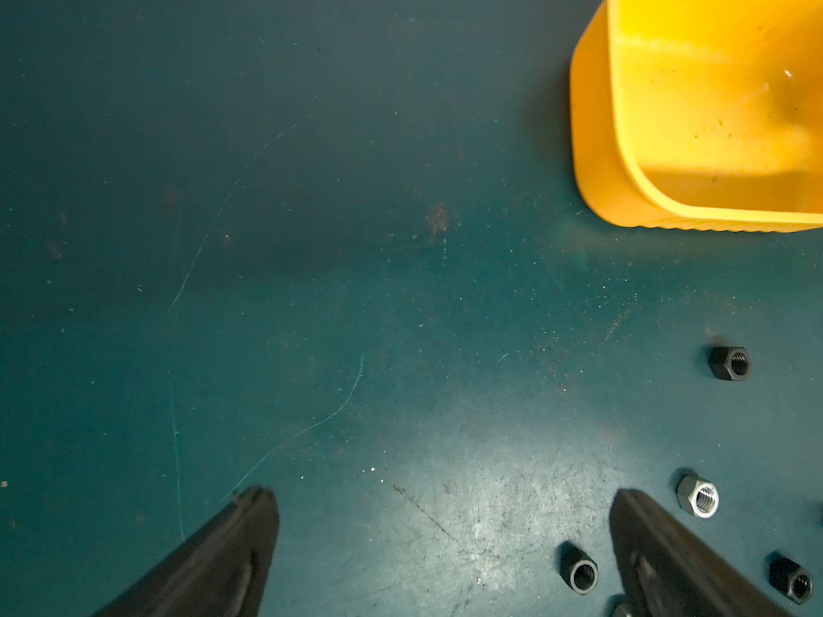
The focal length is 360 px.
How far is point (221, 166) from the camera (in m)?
0.217
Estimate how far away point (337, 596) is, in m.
0.213
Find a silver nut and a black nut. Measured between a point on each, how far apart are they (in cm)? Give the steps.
Silver nut: pixel (695, 493), depth ≈ 25.3 cm
Black nut: pixel (730, 359), depth ≈ 26.6 cm
Gap in the image plane ≈ 9.5 cm
Depth gap = 26.6 - 25.3 = 1.3 cm
Distance = √(gap in the image plane² + depth gap²) = √(9.5² + 1.3²) = 9.6 cm
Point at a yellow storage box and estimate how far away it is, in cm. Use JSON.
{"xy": [727, 98], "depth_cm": 29.4}
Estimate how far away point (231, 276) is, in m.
0.214
